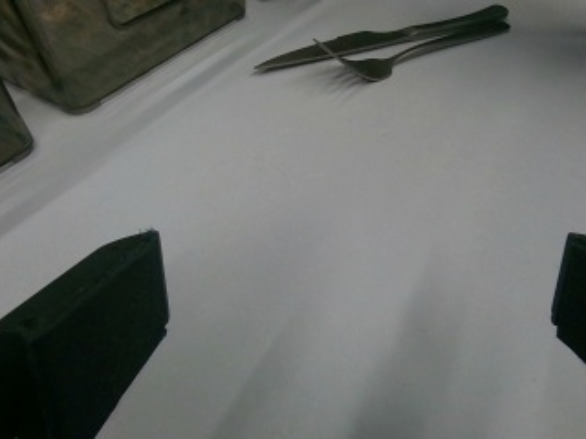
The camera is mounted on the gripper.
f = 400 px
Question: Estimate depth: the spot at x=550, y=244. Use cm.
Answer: 17.3

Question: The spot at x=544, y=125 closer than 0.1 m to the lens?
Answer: no

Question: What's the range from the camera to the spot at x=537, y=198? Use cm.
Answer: 19.0

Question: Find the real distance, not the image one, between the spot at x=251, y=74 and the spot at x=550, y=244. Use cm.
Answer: 18.7

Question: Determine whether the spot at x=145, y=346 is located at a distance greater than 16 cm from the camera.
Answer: no

